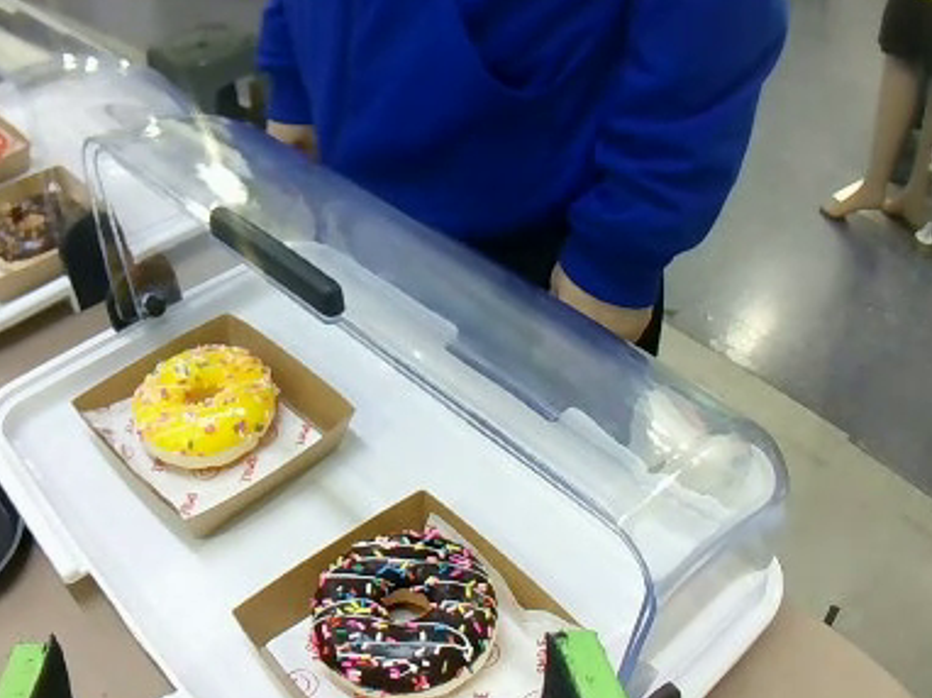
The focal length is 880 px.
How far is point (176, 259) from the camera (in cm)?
71.6
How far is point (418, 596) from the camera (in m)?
0.432
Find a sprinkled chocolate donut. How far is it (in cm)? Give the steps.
Pixel: (379, 652)
Edge pixels: (313, 613), (496, 613)
Size in the image = 496 - 313 = 183 px
True size ≈ 9.2 cm
Distance from the camera = focal length * true size / size in the image = 880 * 9.2 / 183 = 44.2 cm
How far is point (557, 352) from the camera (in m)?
0.365
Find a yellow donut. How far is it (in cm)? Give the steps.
Pixel: (206, 406)
Edge pixels: (132, 407), (274, 407)
Size in the image = 274 - 132 = 142 px
True size ≈ 9.4 cm
Distance from the camera = focal length * true size / size in the image = 880 * 9.4 / 142 = 58.3 cm
